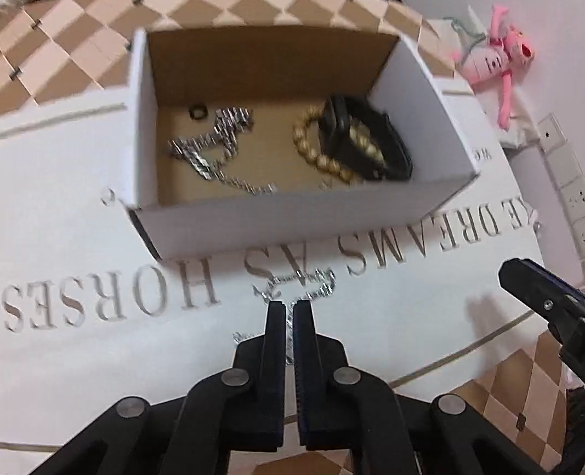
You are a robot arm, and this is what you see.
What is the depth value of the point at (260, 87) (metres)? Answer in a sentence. The depth is 0.225 meters.
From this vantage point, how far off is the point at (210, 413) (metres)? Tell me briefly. Approximately 0.065 meters.
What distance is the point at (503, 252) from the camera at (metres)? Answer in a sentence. I'd say 0.241 meters.
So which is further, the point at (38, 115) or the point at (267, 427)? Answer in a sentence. The point at (38, 115) is further away.
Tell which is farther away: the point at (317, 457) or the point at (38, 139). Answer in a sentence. I'd go with the point at (38, 139).
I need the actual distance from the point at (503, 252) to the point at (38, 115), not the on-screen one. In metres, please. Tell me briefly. Looks like 0.394 meters.
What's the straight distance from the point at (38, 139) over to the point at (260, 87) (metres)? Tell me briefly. About 0.174 meters apart.
